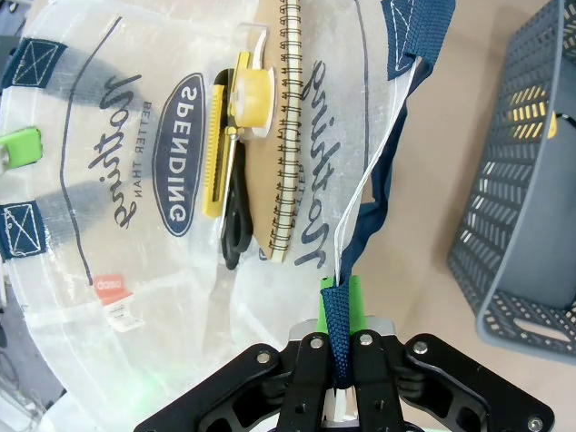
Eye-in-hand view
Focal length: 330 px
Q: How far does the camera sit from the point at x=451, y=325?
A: 324 millimeters
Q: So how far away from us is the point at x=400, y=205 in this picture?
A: 322 millimeters
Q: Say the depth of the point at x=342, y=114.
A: 136 millimeters
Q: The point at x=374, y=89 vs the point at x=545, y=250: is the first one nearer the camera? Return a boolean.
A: True
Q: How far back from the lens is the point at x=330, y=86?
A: 141 millimeters
